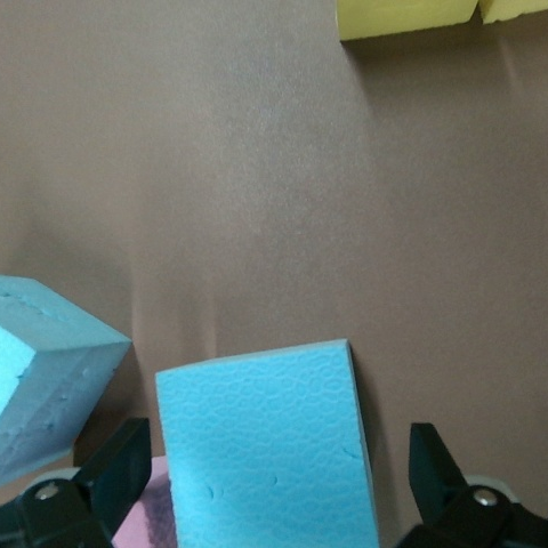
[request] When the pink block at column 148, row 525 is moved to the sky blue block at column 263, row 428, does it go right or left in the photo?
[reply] Right.
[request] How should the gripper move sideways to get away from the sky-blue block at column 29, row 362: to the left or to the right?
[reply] Right.
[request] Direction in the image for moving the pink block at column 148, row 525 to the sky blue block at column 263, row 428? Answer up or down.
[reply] Up.
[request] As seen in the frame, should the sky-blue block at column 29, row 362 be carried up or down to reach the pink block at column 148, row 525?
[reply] Down.
